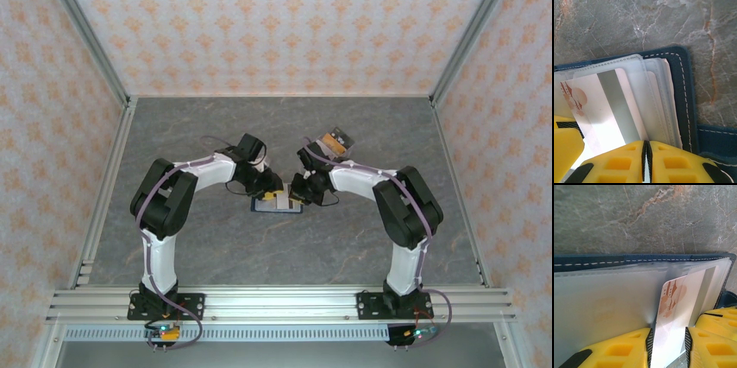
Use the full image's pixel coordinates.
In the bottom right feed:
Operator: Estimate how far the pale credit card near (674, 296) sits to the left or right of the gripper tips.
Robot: right by 0.004 metres
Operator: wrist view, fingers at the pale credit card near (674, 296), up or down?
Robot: up
